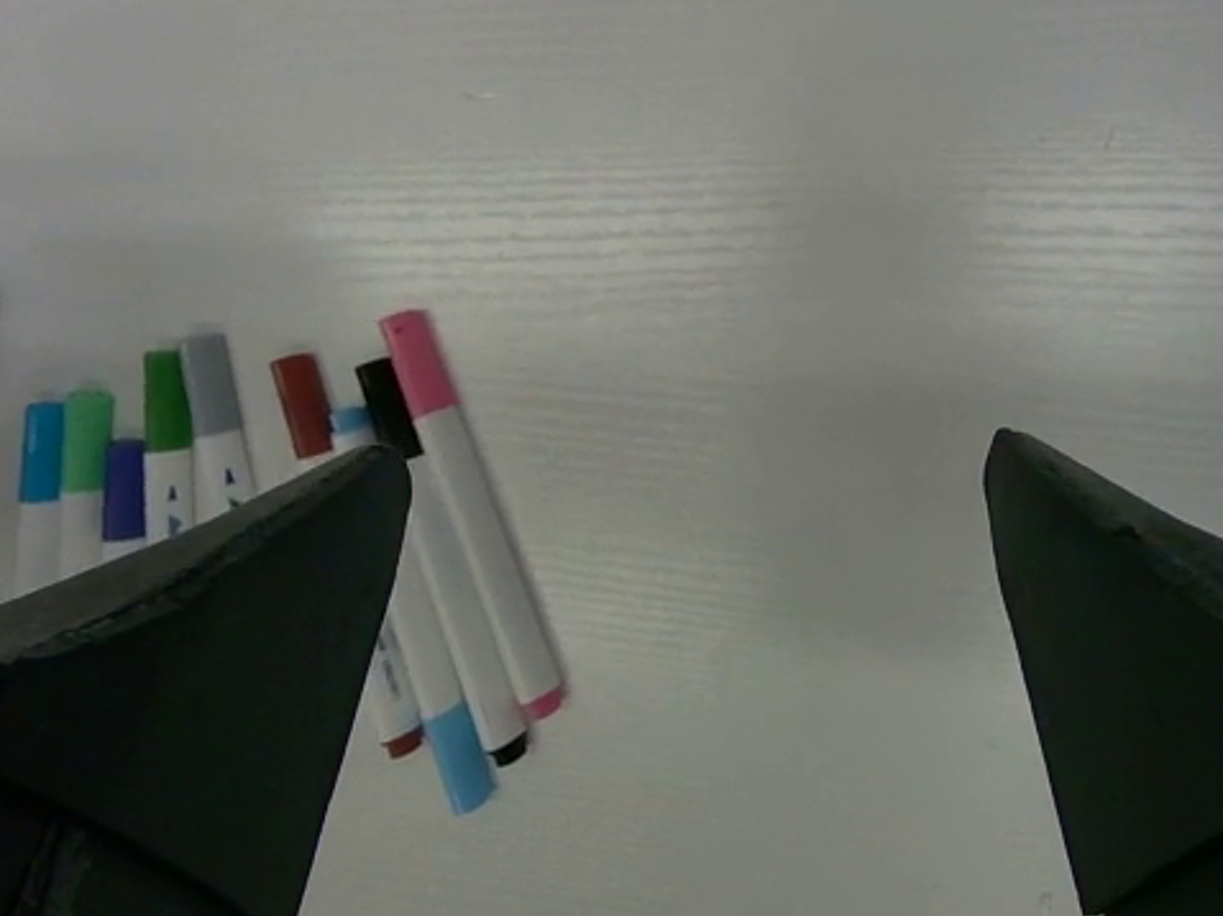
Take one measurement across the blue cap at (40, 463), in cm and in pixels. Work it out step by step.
Physical size ~ 3.2 cm
Endpoints: (38, 501), (46, 399)
Size in the image = sqrt((46 - 38)**2 + (501 - 399)**2) = 102 px
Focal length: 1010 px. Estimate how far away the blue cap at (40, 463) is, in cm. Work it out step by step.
Distance from the camera = focal length * physical size / size in the image = 1010 * 3.2 / 102 = 31.7 cm
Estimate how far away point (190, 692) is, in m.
0.09
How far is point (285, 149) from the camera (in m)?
0.29
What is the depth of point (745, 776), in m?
0.28
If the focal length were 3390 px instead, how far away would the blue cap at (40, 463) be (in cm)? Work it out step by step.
Distance from the camera = focal length * physical size / size in the image = 3390 * 3.2 / 102 = 106.4 cm
